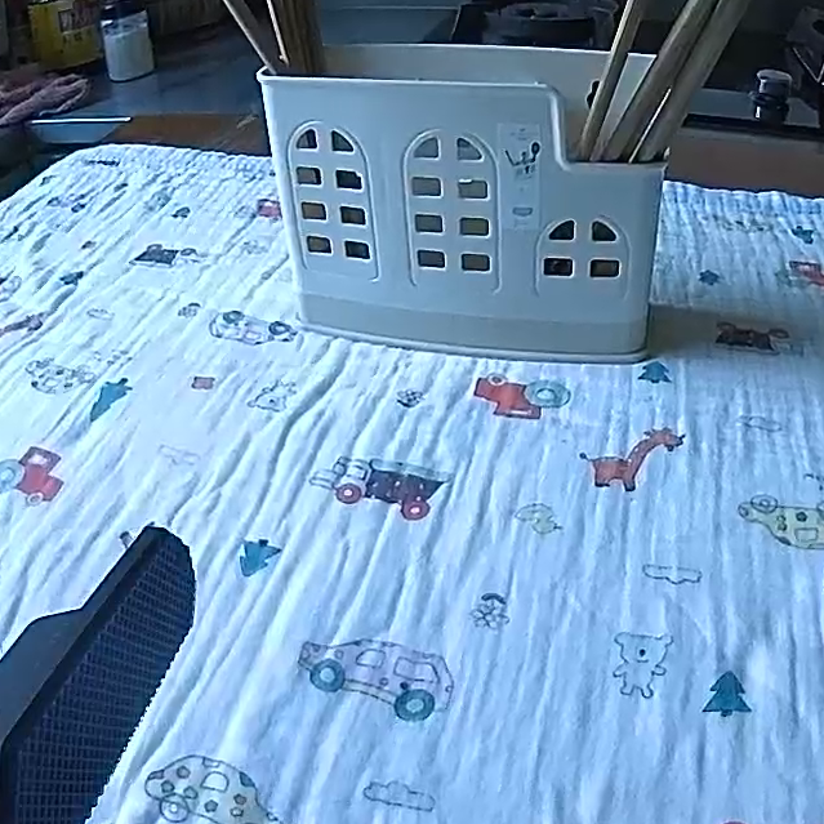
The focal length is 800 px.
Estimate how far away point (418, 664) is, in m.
0.253
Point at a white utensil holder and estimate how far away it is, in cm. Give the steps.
Position in the image: (439, 212)
Opposite edges: (280, 193), (658, 208)
Apparent span = sqrt((658 - 280)**2 + (208 - 193)**2) = 378 px
True span ~ 18.4 cm
Depth = focal length * true span / apparent span = 800 * 18.4 / 378 = 38.9 cm
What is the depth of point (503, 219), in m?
0.366
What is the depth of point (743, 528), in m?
0.302
